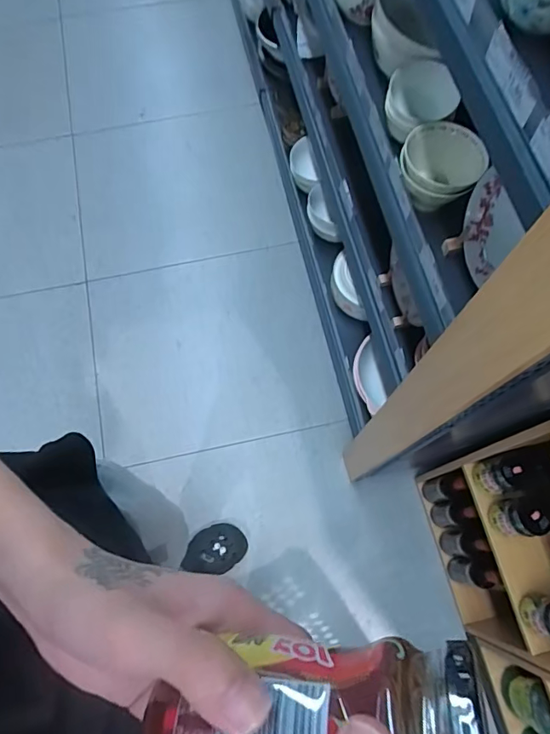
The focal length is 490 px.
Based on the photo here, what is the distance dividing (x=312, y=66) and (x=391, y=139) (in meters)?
0.658

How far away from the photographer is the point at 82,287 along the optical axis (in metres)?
1.586

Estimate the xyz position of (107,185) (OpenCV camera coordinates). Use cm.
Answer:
(-58.8, -63.9, 172.5)

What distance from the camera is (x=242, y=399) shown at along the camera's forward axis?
4.852ft

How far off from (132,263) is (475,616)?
143.7cm

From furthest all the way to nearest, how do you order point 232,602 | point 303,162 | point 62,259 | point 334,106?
point 62,259, point 303,162, point 334,106, point 232,602

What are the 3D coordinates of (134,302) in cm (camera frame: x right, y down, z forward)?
(-45.0, -20.6, 157.6)

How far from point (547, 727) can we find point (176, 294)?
1.425m

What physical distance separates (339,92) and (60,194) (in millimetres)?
1011

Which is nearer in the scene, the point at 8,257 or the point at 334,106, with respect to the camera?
the point at 334,106

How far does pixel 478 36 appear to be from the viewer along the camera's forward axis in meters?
0.540

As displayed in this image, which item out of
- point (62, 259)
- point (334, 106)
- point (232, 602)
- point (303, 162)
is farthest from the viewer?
point (62, 259)

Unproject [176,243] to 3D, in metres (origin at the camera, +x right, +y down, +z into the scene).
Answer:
(-0.328, -0.413, 1.638)

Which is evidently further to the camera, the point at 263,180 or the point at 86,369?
the point at 263,180

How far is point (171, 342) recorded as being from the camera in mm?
1554

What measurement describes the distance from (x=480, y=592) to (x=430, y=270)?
962mm

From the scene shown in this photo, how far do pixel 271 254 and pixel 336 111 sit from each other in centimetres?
47.3

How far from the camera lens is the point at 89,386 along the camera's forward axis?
1467 millimetres

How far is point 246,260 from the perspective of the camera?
5.292ft

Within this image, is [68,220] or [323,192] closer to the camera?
[323,192]

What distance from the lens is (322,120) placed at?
1244 millimetres

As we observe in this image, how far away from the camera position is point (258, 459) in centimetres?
141.0

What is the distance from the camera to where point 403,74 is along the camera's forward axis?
32.47 inches
